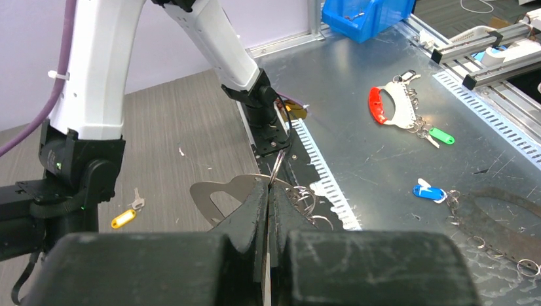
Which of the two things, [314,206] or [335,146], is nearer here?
[314,206]

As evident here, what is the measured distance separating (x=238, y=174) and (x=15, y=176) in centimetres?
54.0

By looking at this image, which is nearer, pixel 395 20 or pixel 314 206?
pixel 314 206

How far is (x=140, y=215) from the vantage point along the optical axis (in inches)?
21.51

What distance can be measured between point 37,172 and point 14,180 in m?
0.051

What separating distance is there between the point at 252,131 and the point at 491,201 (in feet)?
1.501

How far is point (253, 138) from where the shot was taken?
2.032ft

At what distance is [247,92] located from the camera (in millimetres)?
514

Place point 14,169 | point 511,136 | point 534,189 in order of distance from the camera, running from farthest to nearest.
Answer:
point 14,169 > point 511,136 > point 534,189

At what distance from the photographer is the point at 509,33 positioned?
0.696m

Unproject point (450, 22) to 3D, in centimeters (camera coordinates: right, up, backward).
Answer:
(139.5, 101.3, -216.9)

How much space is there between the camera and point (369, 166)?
0.540 metres

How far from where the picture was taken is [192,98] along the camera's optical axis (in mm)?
746

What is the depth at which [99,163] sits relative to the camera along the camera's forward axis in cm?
29.4

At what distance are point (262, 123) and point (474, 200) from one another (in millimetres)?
415

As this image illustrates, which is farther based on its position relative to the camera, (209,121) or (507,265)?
(209,121)

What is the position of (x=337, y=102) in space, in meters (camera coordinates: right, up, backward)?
(0.157, 0.118, -0.660)

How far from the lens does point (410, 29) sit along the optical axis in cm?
80.0

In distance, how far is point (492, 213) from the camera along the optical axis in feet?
1.485

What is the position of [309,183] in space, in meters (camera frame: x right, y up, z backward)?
(0.074, -0.058, -0.535)

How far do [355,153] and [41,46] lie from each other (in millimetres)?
774

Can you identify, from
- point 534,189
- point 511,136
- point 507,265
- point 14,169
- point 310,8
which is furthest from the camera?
point 310,8

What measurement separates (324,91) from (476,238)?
16.83 inches
